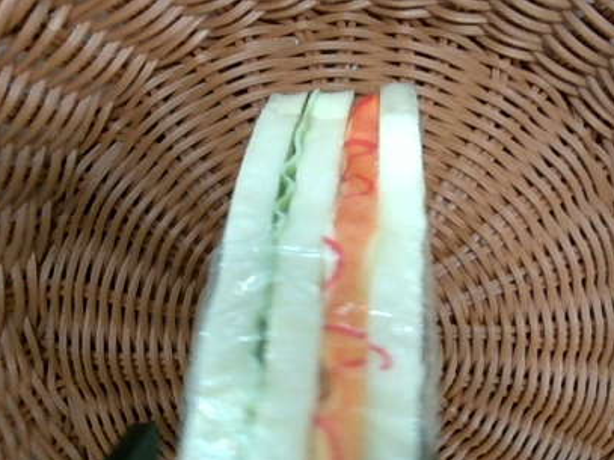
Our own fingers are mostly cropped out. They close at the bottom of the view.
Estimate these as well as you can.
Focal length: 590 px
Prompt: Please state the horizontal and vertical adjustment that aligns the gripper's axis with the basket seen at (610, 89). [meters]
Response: 0.104 right, 0.102 up

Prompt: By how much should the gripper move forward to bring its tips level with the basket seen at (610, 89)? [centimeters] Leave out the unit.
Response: 3.9

